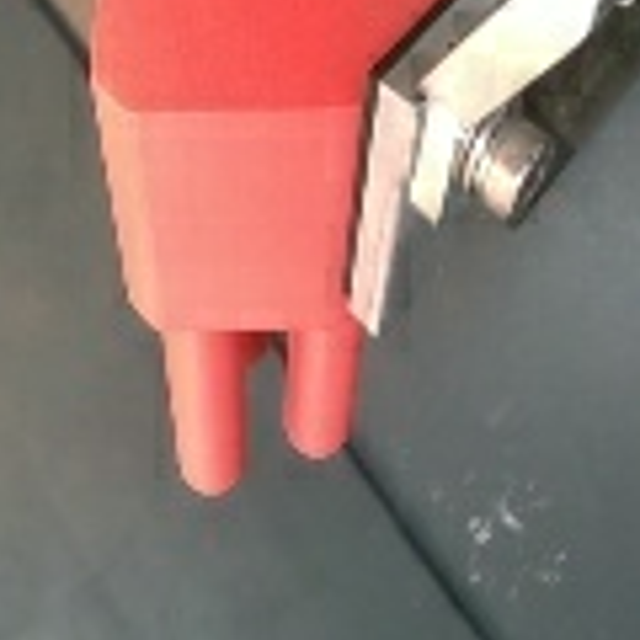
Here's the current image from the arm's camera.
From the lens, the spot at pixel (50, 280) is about 15.8 inches away.
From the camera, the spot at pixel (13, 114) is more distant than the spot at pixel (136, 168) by 12.0 inches.
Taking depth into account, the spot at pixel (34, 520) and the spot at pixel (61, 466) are 0.9 inches apart.
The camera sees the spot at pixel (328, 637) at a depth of 15.3 inches.
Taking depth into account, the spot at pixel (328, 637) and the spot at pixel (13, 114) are 9.9 inches apart.
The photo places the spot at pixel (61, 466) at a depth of 15.0 inches.
